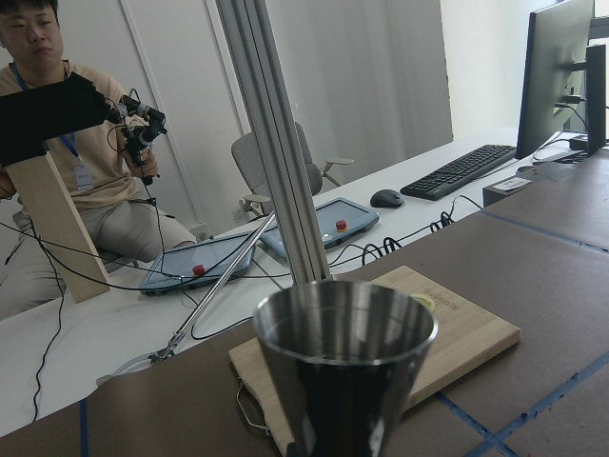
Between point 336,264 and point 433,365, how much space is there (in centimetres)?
52.5

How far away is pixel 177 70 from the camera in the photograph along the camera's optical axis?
239.6cm

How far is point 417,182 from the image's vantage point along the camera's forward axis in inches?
55.06

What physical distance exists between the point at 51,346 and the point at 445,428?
0.929m

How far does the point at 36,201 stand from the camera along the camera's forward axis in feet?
3.592

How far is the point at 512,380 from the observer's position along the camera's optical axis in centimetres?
51.2

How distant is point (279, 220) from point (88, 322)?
2.219ft

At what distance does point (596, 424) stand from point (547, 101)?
0.848m

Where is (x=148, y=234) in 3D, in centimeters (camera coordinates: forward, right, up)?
(148.4, -52.3, -1.3)

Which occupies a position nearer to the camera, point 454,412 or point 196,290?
point 454,412

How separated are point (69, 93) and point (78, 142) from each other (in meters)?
0.502

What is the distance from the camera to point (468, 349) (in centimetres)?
55.1

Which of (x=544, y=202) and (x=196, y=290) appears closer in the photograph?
(x=544, y=202)

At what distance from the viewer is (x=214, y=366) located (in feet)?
2.166

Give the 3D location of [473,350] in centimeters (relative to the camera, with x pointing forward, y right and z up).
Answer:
(54.7, 20.8, -14.8)

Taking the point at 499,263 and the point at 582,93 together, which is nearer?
the point at 499,263

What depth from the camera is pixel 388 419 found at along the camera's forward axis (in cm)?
24.7

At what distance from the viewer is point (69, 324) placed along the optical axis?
1.107 meters

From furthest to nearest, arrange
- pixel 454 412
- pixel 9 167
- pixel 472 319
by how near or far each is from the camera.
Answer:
pixel 9 167
pixel 472 319
pixel 454 412

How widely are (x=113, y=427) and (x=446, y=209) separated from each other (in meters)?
0.944

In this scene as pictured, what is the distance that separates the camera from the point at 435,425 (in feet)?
1.581

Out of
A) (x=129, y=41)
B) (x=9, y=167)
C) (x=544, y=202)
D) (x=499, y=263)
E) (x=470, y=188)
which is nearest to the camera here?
(x=499, y=263)

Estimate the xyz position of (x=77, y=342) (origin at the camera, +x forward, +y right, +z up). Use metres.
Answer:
(1.018, -0.524, -0.257)
